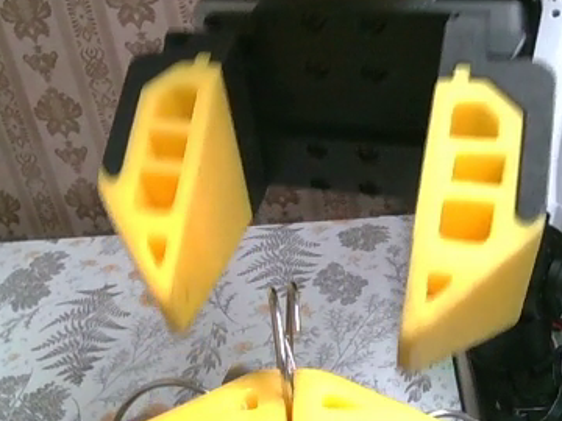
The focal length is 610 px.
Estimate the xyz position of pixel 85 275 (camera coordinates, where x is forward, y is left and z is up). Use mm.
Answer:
(749, 241, -79)

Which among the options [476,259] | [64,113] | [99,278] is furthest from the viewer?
[64,113]

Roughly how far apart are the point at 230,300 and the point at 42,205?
38.8 cm

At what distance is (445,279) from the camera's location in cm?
12.0

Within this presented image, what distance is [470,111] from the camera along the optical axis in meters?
0.135

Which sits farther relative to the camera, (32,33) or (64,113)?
(64,113)

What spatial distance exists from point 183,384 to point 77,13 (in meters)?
0.467

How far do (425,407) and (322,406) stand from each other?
18.11 inches

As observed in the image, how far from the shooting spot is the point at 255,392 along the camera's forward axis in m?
0.085

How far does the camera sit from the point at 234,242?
0.173 meters

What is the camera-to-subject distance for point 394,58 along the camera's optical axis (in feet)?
0.524

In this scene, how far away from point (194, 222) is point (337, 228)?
62.2 centimetres

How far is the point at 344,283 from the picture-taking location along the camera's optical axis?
66.0 cm

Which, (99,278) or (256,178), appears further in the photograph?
(99,278)

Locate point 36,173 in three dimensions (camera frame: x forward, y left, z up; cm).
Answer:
(86.5, 35.0, 5.3)

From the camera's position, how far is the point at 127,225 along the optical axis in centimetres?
13.8

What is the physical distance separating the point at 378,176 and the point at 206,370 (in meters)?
0.432

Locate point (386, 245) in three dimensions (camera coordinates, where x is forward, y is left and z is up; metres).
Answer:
(0.710, -0.122, -0.040)

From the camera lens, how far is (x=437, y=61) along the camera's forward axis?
15.7 cm

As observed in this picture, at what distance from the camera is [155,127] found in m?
0.148

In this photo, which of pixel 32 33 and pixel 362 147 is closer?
pixel 362 147

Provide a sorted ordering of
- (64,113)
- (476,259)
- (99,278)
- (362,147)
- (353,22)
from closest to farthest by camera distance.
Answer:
(476,259) < (353,22) < (362,147) < (99,278) < (64,113)

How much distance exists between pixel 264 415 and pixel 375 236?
2.172 feet
